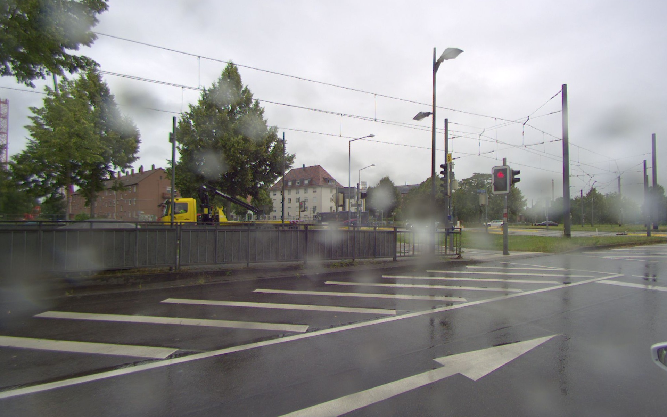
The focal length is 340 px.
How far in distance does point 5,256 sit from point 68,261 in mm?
829

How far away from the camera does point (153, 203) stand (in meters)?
77.6

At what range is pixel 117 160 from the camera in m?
25.5

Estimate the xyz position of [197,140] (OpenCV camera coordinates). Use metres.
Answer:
(-11.46, -5.55, 28.19)

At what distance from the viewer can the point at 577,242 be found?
1453 centimetres

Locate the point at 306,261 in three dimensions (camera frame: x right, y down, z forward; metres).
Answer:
(-0.71, 1.18, 8.30)

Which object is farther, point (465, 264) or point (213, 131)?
point (213, 131)

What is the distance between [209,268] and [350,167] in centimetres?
1483

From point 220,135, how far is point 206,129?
47.0 inches

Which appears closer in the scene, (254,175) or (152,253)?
(152,253)

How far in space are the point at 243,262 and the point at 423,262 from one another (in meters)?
4.86

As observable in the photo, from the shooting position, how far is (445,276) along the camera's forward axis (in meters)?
7.91

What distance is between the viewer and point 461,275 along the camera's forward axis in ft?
26.2

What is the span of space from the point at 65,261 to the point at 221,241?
2.65 m

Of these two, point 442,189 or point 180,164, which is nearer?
point 442,189

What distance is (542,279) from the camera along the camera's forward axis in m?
7.67

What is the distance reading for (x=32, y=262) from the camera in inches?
225

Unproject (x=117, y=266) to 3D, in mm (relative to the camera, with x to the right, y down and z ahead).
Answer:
(-4080, 987, 6386)

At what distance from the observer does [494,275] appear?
792 centimetres

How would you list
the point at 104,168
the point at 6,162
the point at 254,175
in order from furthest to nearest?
1. the point at 254,175
2. the point at 104,168
3. the point at 6,162

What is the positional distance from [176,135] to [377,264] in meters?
26.1

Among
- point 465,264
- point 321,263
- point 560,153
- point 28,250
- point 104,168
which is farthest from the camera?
point 104,168

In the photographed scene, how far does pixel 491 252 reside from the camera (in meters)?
12.4
